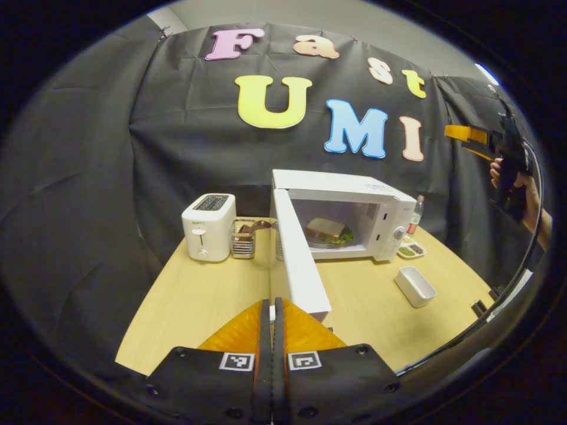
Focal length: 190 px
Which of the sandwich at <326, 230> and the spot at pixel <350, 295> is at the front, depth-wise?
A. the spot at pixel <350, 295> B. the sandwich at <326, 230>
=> A
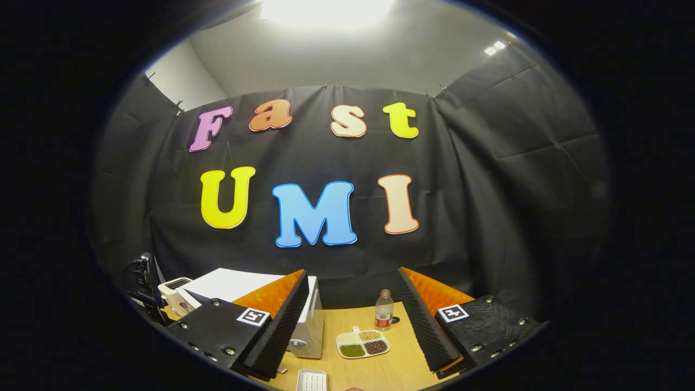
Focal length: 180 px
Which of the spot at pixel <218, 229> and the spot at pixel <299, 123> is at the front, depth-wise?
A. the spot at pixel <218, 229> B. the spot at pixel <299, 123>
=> A
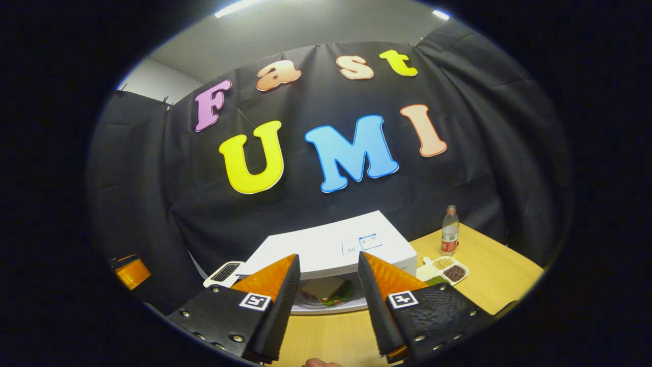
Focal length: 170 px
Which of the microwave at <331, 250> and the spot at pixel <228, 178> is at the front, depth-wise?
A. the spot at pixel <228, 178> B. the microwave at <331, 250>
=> B
